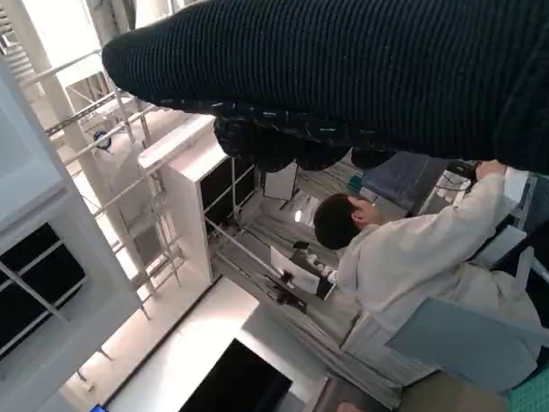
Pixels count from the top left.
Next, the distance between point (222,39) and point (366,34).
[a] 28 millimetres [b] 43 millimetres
a
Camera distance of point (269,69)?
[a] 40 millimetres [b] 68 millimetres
b
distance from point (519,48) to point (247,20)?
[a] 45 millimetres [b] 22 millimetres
a
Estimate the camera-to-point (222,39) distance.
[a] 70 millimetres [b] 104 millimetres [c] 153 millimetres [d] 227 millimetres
a
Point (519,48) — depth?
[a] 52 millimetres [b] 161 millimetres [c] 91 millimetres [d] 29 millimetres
a
